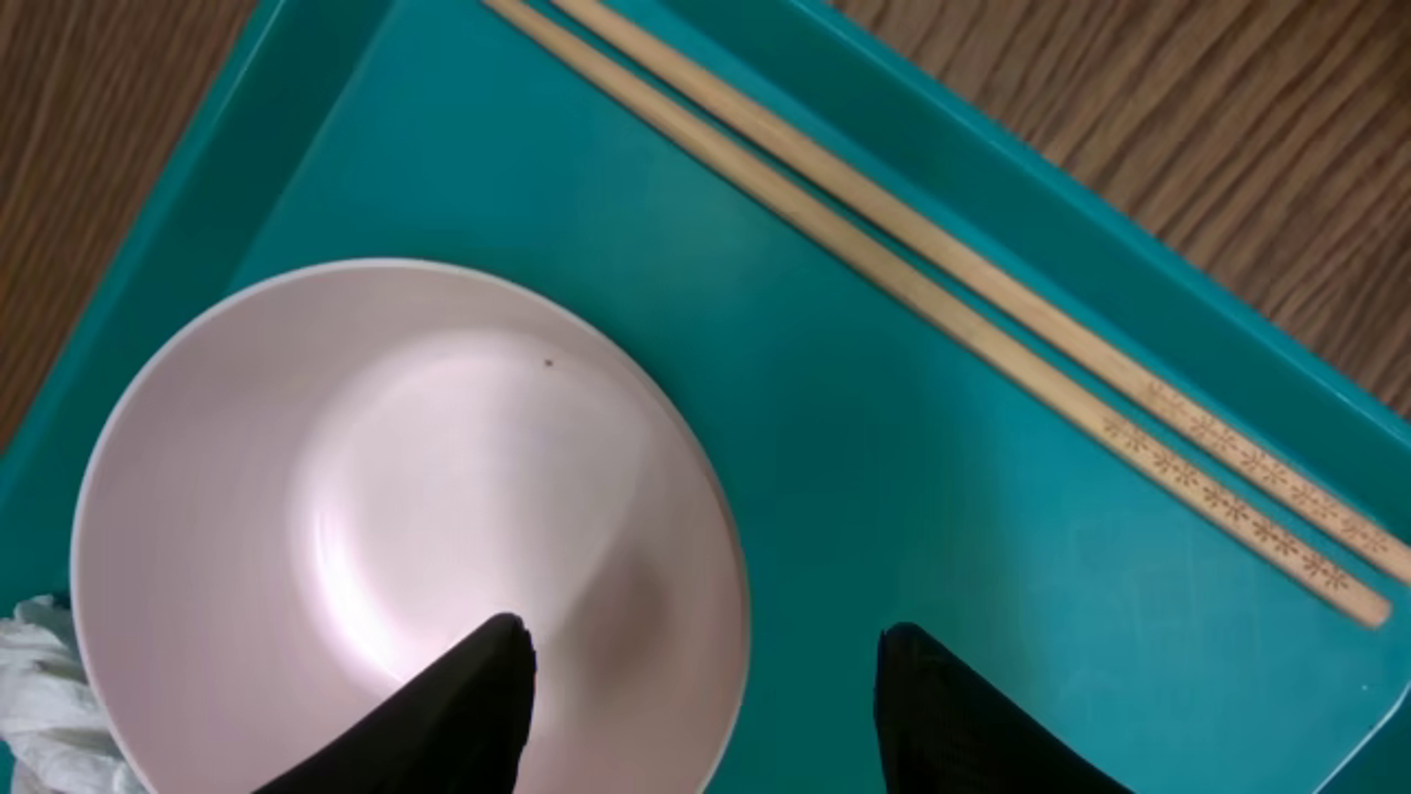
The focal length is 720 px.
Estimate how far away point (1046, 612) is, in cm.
16.2
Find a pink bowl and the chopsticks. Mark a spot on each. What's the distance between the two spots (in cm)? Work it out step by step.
Pink bowl: pixel (397, 519), depth: about 17.0 cm
Chopsticks: pixel (949, 263), depth: about 14.9 cm
Difference across the image: about 13.6 cm
Depth difference = 17.0 - 14.9 = 2.1 cm
Straight-line distance = sqrt(difference across the image^2 + depth difference^2) = sqrt(13.6^2 + 2.1^2) = 13.8 cm
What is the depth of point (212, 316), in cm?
11.9
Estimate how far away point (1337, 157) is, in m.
0.149
